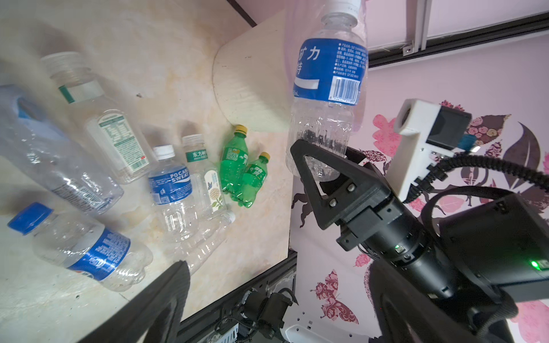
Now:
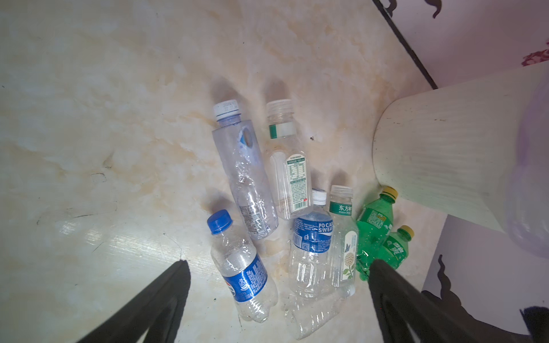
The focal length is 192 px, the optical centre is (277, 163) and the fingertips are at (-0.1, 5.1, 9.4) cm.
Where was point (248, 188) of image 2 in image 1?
[53, 166]
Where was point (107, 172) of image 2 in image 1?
out of view
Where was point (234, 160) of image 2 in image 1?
[14, 141]
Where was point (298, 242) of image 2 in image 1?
[157, 200]
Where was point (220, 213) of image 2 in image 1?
[26, 209]
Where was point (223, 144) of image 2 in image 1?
out of view
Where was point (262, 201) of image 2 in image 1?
[84, 175]
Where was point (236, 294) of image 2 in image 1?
[95, 275]
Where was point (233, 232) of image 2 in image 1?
[65, 222]
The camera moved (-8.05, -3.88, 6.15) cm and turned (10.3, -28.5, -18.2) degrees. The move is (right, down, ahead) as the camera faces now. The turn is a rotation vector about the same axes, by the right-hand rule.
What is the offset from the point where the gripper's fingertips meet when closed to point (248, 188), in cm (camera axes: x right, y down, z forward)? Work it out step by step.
Match in image 1: (53, 166)
Lens distortion: small
With the camera's turn undone = (53, 166) rotated by (-10.3, 28.5, 18.2) degrees = (205, 158)
Parallax in x = 205 − 248 = -43 px
Pixels from centre = 205 − 277 = -72 px
Depth = (focal length × move right − pixels from centre × move ahead) / parallax = (192 × (-8.05) − (-72) × 6.15) / (-43) = (-1545.6 − (-442.8)) / (-43) = -1102.8 / (-43) = 25.6 cm
Right of the camera ≈ -3.9 cm
Down from the camera ≈ 3.2 cm
Offset = (right, down, depth) − fingertips = (-3.9, 3.2, 25.6) − (-0.1, 5.1, 9.4) = (-3.8, -1.9, 16.2) cm
If I closed now, would that point be between the fingertips? no
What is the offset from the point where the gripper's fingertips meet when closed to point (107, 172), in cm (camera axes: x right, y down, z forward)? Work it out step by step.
Match in image 1: out of view, so can't triangulate
Estimated depth ≈ 22.8 cm
Right of the camera = (x − centre x) × depth / focal length = (107 − 277) × 22.8 / 192 = -20.2 cm
Down from the camera = (y − centre y) × depth / focal length = (172 − 163) × 22.8 / 192 = 1.1 cm
Offset = (right, down, depth) − fingertips = (-20.2, 1.1, 22.8) − (-0.1, 5.1, 9.4) = (-20.1, -4.0, 13.4) cm
If I closed now, would that point be between the fingertips? no
